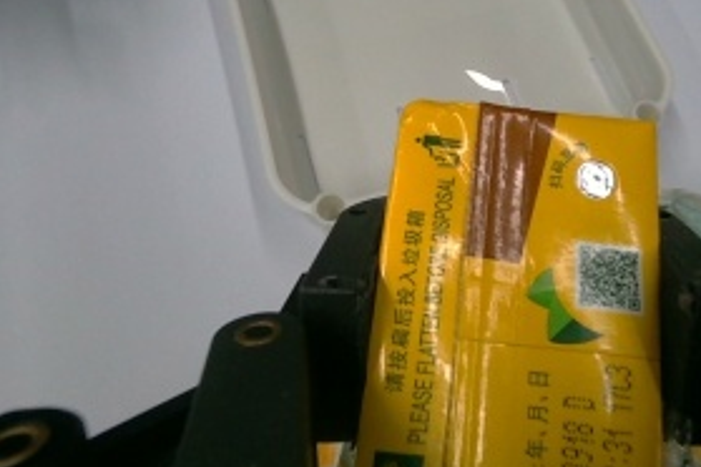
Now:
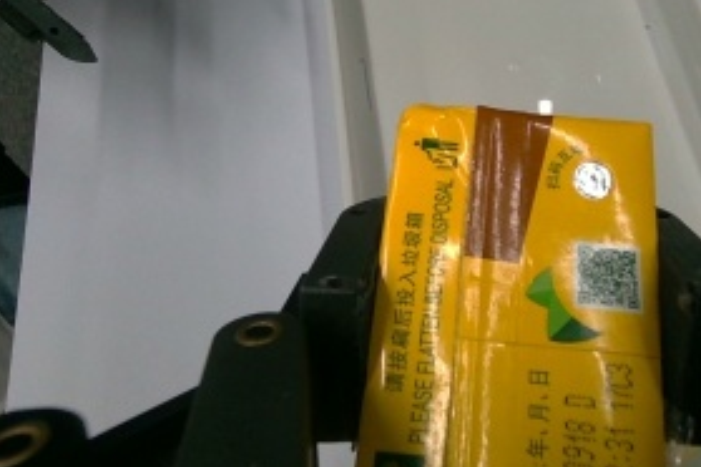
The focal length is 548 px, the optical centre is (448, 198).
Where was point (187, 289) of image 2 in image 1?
[110, 192]
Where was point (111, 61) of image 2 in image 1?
out of view
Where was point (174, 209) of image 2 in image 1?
[87, 122]
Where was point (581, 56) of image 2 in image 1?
out of view
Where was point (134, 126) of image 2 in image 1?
[33, 50]
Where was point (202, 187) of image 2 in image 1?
[112, 98]
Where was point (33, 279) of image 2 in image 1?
out of view
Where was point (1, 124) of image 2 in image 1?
out of view
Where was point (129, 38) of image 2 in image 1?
out of view
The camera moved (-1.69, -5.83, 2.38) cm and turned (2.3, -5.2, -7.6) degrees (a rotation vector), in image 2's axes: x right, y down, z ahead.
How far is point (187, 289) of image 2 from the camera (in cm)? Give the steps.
Match in image 1: (110, 192)
Lens distortion: small
Without the rotation = (110, 192) rotated by (-2.3, 5.2, 7.6) degrees = (177, 174)
Disparity in y = 174 - 289 = -115 px
Pixels from centre = 174 - 198 = -24 px
Depth = (focal length * move down - pixels from centre * move ahead) / disparity = (548 * (-5.83) - (-24) * 2.38) / (-115) = (-3194.84 - (-57.12)) / (-115) = -3137.72 / (-115) = 27.3 cm
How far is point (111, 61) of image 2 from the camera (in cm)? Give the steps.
Match in image 1: out of view, so can't triangulate
Depth by eye: about 31.8 cm
